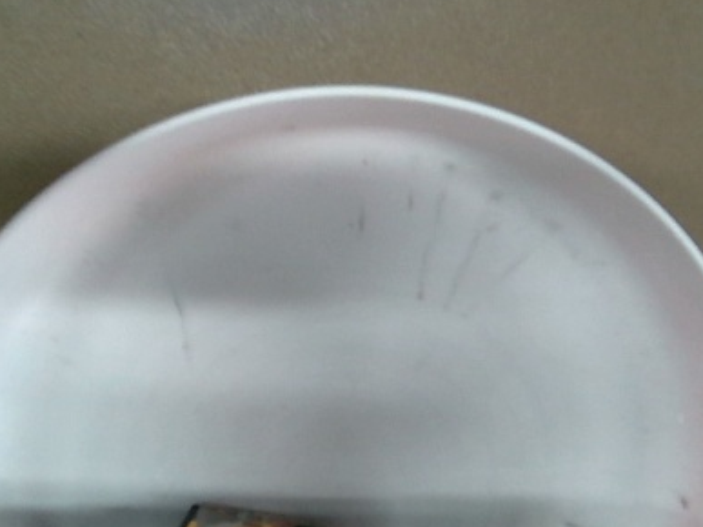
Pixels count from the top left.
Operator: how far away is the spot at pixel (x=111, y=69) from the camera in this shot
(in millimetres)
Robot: 142 millimetres
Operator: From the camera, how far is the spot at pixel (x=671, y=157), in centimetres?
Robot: 15.5 centimetres
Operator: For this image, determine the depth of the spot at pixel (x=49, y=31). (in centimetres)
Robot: 14.0 centimetres
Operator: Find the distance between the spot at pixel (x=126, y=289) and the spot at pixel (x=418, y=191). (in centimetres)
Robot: 6.5 centimetres
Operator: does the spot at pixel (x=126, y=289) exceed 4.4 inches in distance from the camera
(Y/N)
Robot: Y
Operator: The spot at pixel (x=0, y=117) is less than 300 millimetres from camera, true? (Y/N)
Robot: Y
